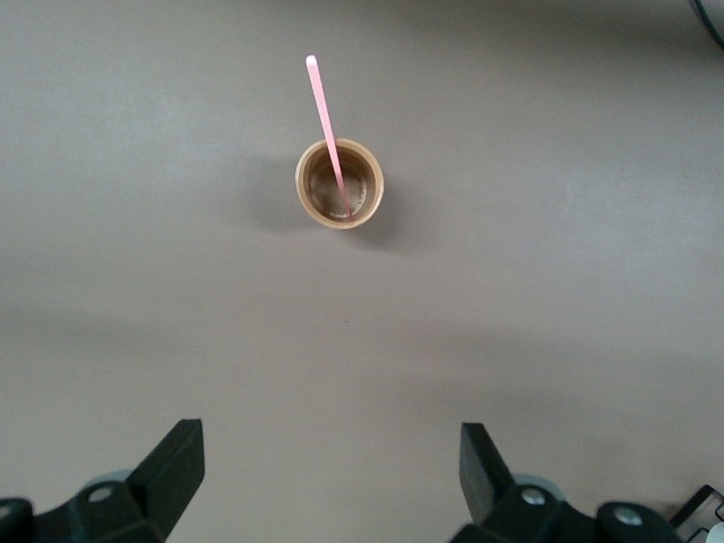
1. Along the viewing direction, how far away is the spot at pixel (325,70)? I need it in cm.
50.4
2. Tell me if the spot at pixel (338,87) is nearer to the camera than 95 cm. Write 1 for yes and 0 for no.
1
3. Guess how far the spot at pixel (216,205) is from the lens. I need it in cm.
51.9
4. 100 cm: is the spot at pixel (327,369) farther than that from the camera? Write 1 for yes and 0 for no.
0
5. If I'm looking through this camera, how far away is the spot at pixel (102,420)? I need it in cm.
54.9
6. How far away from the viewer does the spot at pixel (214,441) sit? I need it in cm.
55.9
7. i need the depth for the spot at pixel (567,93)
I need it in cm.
51.8
